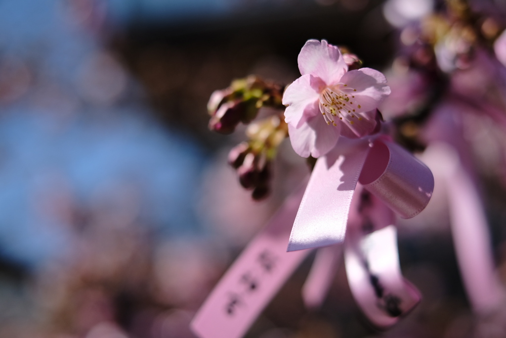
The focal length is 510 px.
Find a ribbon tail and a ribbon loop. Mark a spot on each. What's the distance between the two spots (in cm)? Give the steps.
Ribbon tail: at (377, 266), depth ≈ 15.8 cm
Ribbon loop: at (329, 197), depth ≈ 15.0 cm
Gap in the image plane ≈ 2.7 cm
Depth gap = 15.8 - 15.0 = 0.8 cm
Total distance = √(gap in the image plane² + depth gap²) = √(2.7² + 0.8²) = 2.8 cm
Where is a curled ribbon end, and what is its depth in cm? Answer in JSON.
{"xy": [398, 178], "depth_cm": 14.7}
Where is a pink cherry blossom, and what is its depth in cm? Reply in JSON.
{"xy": [330, 100], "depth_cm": 15.0}
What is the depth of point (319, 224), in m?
0.144
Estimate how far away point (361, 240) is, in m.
0.169
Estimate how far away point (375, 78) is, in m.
0.143
